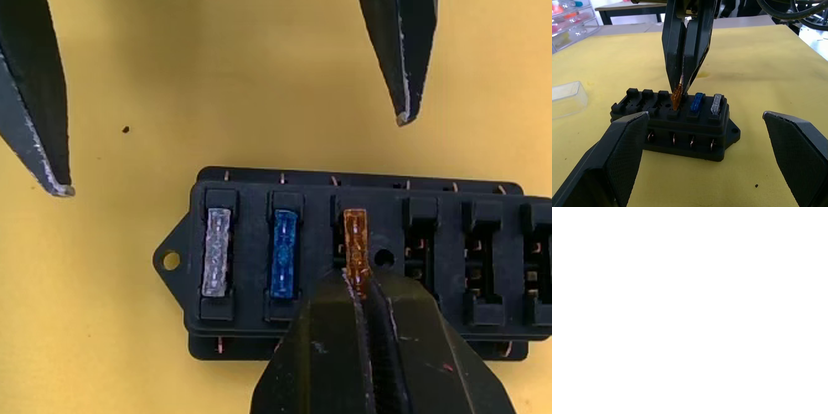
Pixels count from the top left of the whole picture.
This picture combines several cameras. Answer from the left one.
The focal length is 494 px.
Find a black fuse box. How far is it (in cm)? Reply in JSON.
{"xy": [482, 273], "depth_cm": 12.1}
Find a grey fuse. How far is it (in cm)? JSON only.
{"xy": [216, 252], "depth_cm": 10.9}
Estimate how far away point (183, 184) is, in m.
0.136
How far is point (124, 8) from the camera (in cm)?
13.9
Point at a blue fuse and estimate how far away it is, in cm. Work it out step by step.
Position in the image: (284, 252)
Endpoints: (282, 299), (285, 209)
Span in the image = sqrt((285 - 282)^2 + (299 - 209)^2) = 90 px
True span: about 2.0 cm
Distance from the camera = focal length * true span / span in the image = 494 * 2.0 / 90 = 11.0 cm
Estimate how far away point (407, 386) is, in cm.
6.3
